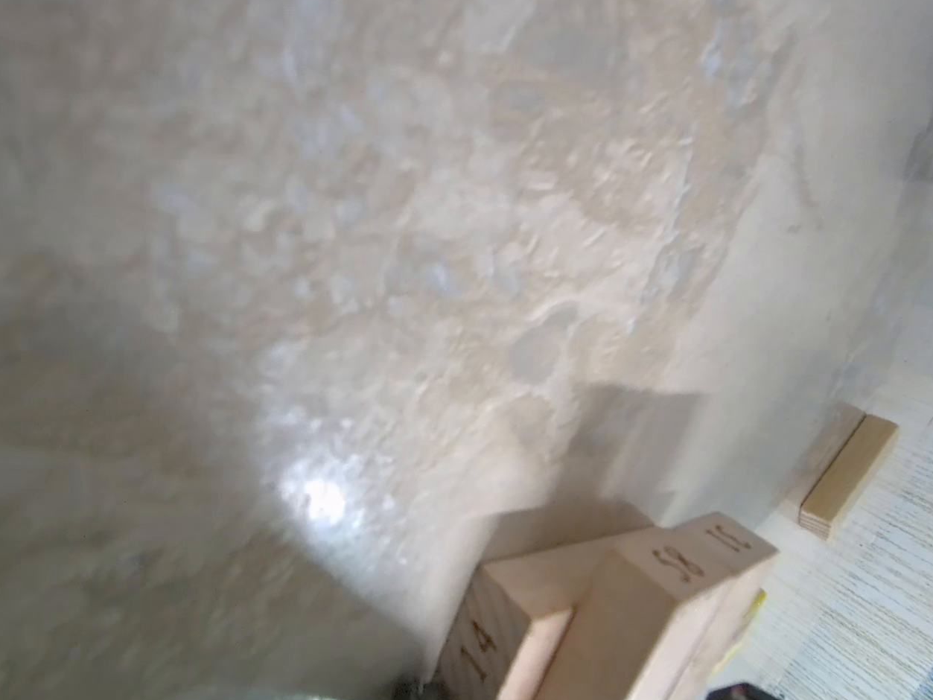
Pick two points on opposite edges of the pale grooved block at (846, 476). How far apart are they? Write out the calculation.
True size ≈ 6.5 cm
Edge pixels: (808, 530), (887, 420)
Size in the image = sqrt((887 - 808)^2 + (530 - 420)^2) = 135 px
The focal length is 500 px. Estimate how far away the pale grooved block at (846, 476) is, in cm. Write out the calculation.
Distance = focal length * true size / size in the image = 500 * 6.5 / 135 = 24.1 cm
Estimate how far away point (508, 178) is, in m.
0.064
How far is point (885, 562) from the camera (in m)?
0.614
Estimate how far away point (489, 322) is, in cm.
7.2
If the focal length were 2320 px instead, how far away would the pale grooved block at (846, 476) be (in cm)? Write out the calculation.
Distance = focal length * true size / size in the image = 2320 * 6.5 / 135 = 111.7 cm
